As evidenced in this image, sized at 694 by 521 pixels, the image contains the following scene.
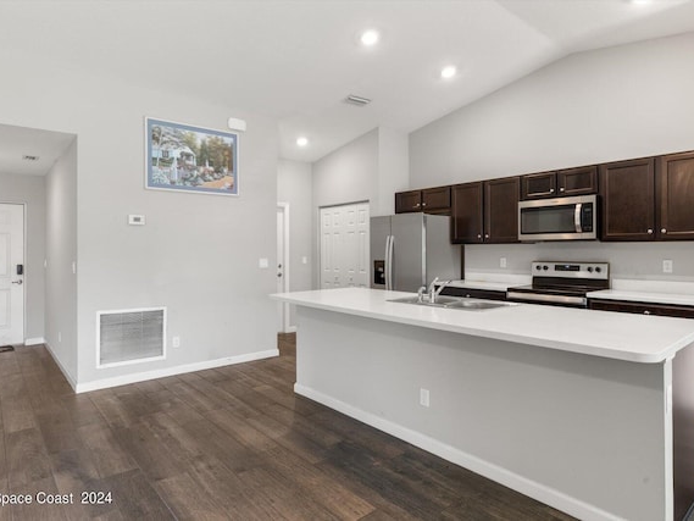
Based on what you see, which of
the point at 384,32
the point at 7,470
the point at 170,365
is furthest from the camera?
the point at 170,365

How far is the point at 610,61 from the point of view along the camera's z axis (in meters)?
4.25

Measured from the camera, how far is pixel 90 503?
2.19 metres

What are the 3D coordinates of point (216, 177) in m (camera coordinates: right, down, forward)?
(-1.41, -0.89, 4.66)

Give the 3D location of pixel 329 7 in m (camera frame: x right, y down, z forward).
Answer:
(-0.13, -1.91, 3.31)

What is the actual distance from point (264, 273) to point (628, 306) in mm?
3584

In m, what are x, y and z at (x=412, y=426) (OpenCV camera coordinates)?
(0.43, 1.08, 2.85)

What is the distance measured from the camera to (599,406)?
2.01 m

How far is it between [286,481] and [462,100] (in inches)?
181

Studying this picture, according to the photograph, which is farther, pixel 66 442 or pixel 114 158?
pixel 114 158

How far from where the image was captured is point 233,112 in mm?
4758

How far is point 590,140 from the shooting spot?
14.4 ft

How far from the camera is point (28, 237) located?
18.9 ft

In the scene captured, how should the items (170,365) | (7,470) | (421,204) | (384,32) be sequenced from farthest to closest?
(421,204) → (170,365) → (384,32) → (7,470)

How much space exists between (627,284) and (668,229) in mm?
707

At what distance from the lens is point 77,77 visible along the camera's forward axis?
12.4 feet

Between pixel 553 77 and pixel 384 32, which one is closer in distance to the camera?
pixel 384 32

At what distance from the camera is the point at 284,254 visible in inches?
258

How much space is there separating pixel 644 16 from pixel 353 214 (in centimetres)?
372

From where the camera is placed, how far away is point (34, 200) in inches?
228

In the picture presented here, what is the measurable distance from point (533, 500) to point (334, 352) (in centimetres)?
171

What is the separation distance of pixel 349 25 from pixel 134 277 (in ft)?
9.79
